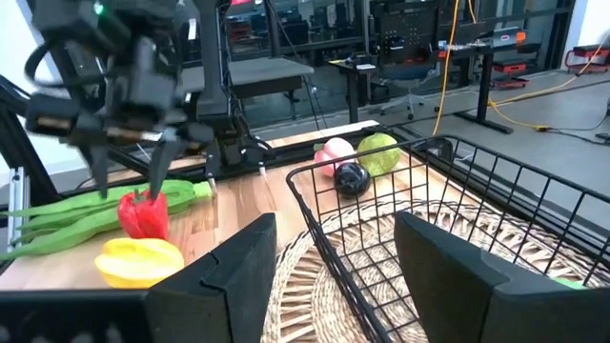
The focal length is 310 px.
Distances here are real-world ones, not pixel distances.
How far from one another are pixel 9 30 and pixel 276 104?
239.7 centimetres

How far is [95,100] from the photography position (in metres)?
0.318

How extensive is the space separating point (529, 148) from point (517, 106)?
1130 millimetres

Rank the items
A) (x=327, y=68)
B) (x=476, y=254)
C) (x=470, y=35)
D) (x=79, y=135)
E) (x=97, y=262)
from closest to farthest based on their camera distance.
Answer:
(x=476, y=254) < (x=79, y=135) < (x=97, y=262) < (x=470, y=35) < (x=327, y=68)

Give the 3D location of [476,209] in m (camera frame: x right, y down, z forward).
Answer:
(0.237, 0.053, 0.442)

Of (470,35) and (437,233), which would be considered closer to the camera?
(437,233)

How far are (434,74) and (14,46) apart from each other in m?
3.945

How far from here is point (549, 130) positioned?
8.528ft

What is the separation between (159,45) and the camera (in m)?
0.359

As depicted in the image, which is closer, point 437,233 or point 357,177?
point 437,233

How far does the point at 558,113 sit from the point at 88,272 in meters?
3.703

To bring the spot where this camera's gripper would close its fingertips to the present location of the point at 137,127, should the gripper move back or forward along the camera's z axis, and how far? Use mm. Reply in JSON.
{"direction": "forward", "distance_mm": 226}

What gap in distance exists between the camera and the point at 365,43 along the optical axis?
349.6 centimetres

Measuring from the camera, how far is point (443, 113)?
10.798 ft

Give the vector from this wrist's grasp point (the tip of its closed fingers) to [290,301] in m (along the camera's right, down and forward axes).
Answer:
(-0.033, 0.122, 0.227)

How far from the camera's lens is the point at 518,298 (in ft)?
0.171

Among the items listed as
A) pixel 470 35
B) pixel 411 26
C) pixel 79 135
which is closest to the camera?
pixel 79 135

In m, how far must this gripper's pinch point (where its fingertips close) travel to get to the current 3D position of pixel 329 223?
0.352

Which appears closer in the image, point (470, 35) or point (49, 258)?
point (49, 258)

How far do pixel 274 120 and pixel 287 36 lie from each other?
90.0 cm

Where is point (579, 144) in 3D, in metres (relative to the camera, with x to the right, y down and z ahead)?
(2.029, -0.208, 2.320)

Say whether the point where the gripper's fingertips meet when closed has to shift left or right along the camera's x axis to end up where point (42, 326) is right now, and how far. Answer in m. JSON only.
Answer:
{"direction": "left", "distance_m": 0.042}

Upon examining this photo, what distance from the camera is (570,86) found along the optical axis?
351.8cm

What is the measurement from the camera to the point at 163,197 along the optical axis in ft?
1.534

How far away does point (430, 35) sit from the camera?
7.085 ft

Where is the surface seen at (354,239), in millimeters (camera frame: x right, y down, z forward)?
(59, 91, 417)
